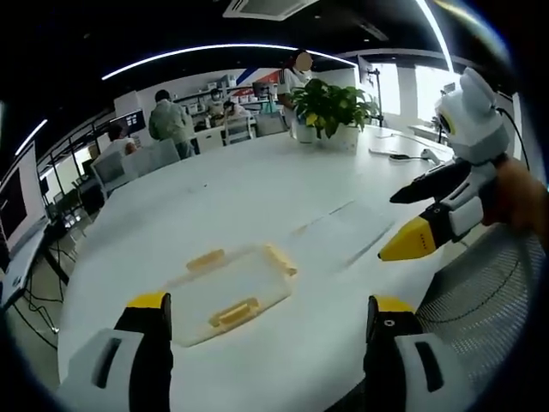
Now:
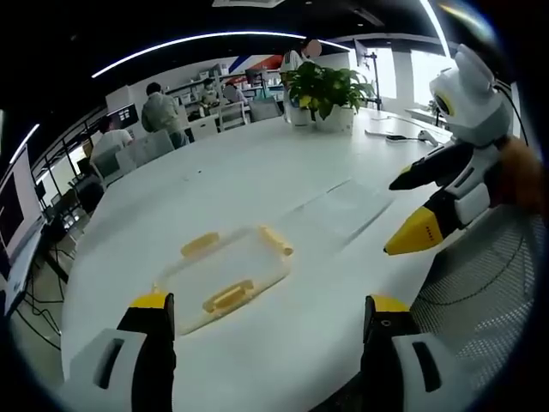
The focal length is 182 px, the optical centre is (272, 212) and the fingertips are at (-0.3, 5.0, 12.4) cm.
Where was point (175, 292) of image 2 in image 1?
[174, 297]
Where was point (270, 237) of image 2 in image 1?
[274, 256]
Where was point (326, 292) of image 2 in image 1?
[327, 310]
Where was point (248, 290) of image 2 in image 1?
[253, 307]
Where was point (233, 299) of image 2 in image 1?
[238, 315]
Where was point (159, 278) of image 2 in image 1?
[163, 290]
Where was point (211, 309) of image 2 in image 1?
[216, 324]
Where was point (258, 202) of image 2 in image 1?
[263, 221]
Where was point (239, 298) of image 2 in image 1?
[244, 314]
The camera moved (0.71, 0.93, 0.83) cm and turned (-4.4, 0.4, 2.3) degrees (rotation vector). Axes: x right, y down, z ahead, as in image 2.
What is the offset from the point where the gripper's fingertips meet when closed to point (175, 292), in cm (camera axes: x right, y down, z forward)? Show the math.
In image 1: (174, 297)
Lens distortion: too large to triangulate
Depth ≈ 20.5 cm
Right of the camera ≈ -13.2 cm
Down from the camera ≈ 10.9 cm
From the fingertips = (right, down, depth) − fingertips = (-13.2, 10.9, 20.5) − (-0.3, 5.0, 12.4) = (-12.9, 5.9, 8.1) cm
If I closed now, would that point be between the fingertips? no
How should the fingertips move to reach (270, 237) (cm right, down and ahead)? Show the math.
In image 1: (274, 256)
Lens distortion: small
With the camera's turn undone = (274, 256) rotated by (4.4, -0.4, -2.3) degrees = (274, 241)
Shift in x = 274 − 270 = 4 px, too small to triangulate
Depth ≈ 25.1 cm
Right of the camera = (x − centre x) × depth ÷ focal length = (270 − 272) × 25.1 ÷ 182 = -0.3 cm
Down from the camera = (y − centre y) × depth ÷ focal length = (237 − 212) × 25.1 ÷ 182 = 3.4 cm
From the fingertips = (right, down, depth) − fingertips = (-0.3, 3.4, 25.1) − (-0.3, 5.0, 12.4) = (0.0, -1.6, 12.7) cm
If I closed now, would that point be between the fingertips? no
